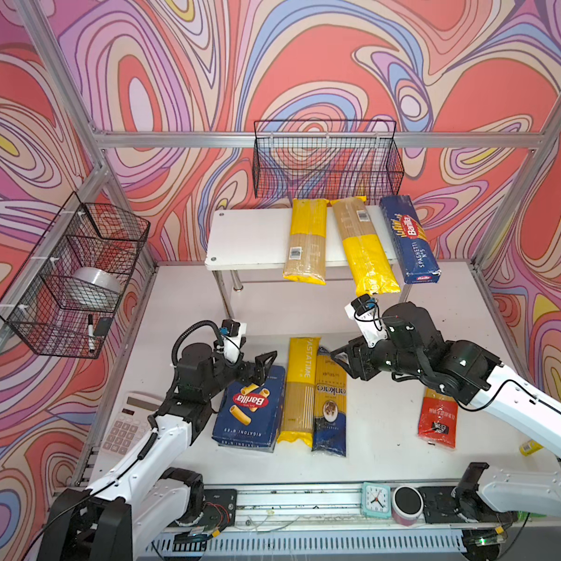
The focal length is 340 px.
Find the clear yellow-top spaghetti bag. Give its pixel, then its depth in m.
(306, 262), 0.724 m
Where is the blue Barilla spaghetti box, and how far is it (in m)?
(420, 266), 0.690 m
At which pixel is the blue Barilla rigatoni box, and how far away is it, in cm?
(248, 418), 81.2 cm
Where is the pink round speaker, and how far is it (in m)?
(407, 502), 0.709 m
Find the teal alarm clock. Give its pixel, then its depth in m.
(376, 497), 0.748 m
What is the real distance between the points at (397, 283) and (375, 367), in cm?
18.0
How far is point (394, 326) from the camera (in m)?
0.53
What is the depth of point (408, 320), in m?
0.51
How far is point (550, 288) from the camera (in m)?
0.92
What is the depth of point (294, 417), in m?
0.85
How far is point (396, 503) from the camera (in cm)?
70.6
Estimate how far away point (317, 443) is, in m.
0.81
